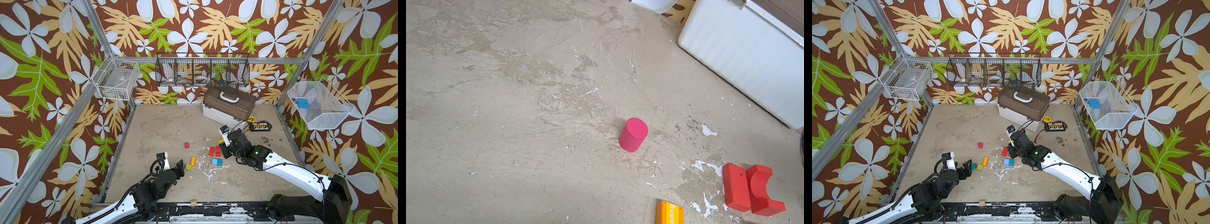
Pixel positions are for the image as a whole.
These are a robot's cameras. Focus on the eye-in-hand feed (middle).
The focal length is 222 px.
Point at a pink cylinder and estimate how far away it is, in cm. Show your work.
Position in the image: (633, 135)
Edge pixels: (625, 151), (641, 120)
Size in pixels = √((641 − 625)² + (151 − 120)²) = 35 px
True size ≈ 4.2 cm
Depth = focal length × true size ÷ size in pixels = 222 × 4.2 ÷ 35 = 26.6 cm
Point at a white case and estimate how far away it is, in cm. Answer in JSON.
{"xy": [760, 51], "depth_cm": 40.5}
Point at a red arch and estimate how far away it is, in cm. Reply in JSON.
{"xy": [762, 190], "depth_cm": 32.8}
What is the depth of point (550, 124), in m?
0.27
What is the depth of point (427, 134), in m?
0.21
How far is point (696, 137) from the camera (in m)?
0.35
